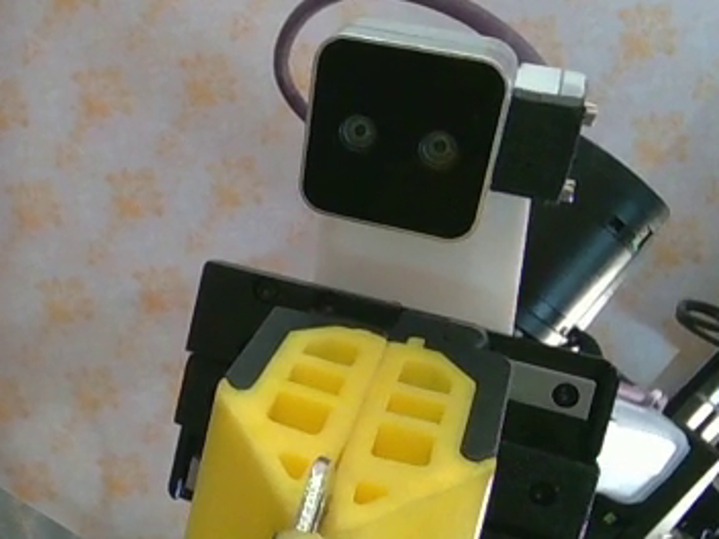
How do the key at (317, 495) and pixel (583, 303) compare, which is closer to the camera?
the key at (317, 495)
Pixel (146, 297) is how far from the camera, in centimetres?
74.3 centimetres
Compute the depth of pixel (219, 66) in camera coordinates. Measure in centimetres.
69.8 centimetres
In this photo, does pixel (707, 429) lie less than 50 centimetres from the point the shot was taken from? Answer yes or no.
no
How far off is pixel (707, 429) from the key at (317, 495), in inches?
29.2 inches
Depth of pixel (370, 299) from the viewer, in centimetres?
19.4 centimetres
